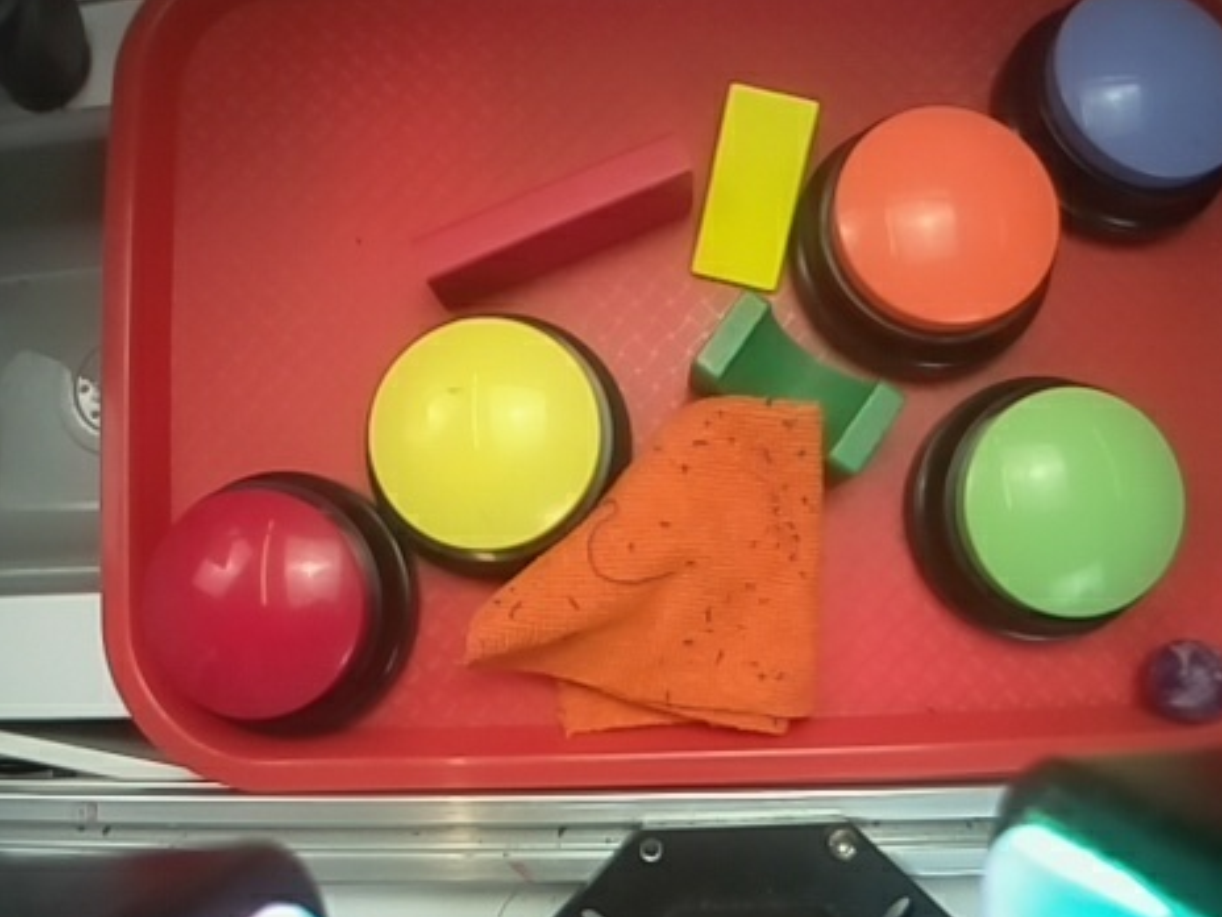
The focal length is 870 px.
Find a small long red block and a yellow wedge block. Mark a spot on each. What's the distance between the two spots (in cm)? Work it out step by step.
Small long red block: pixel (559, 222), depth: about 26.5 cm
Yellow wedge block: pixel (751, 183), depth: about 28.0 cm
Gap in the image plane: about 6.4 cm
Depth gap = 28.0 - 26.5 = 1.5 cm
Straight-line distance = sqrt(gap in the image plane^2 + depth gap^2) = sqrt(6.4^2 + 1.5^2) = 6.6 cm
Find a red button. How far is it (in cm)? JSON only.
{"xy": [269, 602], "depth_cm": 25.5}
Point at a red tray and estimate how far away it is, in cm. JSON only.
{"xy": [214, 183], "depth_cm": 29.0}
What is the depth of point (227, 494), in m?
0.262
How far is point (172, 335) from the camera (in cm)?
28.8
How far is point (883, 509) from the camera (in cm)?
29.2
